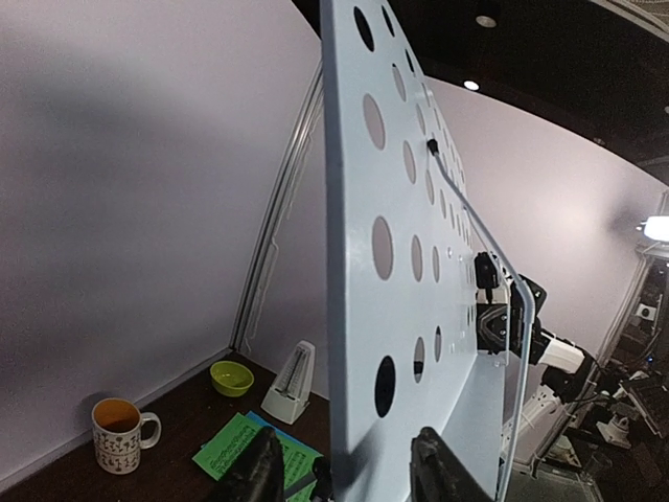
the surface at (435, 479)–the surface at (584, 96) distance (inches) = 136.3
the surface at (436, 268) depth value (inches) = 7.7
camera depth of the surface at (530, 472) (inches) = 33.0
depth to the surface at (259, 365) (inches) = 39.2
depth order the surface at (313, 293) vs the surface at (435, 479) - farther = surface at (313, 293)
